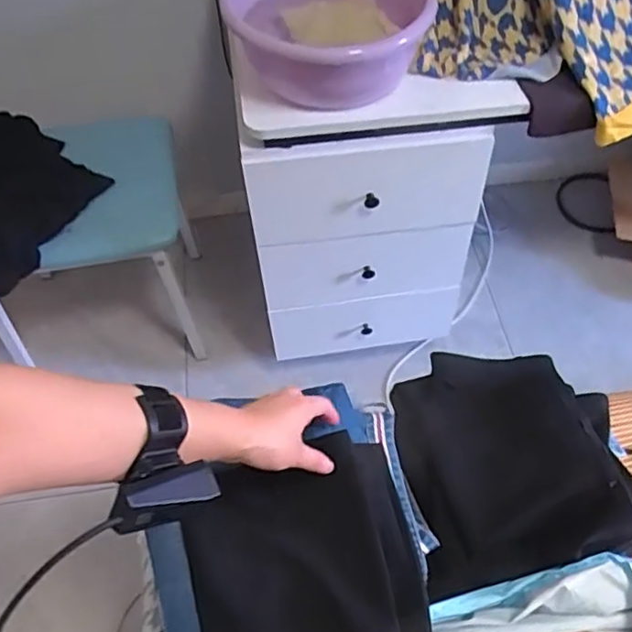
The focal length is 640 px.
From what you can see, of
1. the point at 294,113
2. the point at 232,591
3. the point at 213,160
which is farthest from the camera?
the point at 213,160

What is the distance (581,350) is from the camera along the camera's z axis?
5.394 ft

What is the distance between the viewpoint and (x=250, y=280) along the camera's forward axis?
1.729 metres

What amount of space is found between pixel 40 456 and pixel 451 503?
0.463m

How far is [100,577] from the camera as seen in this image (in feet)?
4.092

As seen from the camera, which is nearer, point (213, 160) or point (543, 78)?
point (543, 78)

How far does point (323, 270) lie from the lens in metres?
1.213

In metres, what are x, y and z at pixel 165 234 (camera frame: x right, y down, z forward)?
(-0.290, -0.156, 1.275)

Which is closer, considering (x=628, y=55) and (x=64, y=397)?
(x=64, y=397)

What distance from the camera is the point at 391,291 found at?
1287 mm

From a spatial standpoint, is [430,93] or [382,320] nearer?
[430,93]

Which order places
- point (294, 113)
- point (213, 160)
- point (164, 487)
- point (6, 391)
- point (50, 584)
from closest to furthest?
1. point (6, 391)
2. point (164, 487)
3. point (294, 113)
4. point (50, 584)
5. point (213, 160)

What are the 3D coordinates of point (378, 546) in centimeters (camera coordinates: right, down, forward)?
(6.2, 22.5, 61.5)

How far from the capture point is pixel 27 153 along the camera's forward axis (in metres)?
1.351

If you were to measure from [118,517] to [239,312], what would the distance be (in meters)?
1.305

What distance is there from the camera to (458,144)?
100.5cm

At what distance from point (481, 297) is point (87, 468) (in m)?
1.342

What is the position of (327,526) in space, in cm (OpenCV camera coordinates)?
(1.2, 20.5, 61.8)

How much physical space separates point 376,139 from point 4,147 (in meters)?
0.817

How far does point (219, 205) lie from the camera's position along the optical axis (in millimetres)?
1816

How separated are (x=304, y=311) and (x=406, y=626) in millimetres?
782

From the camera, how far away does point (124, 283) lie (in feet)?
5.957

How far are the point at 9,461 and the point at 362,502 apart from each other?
352 millimetres
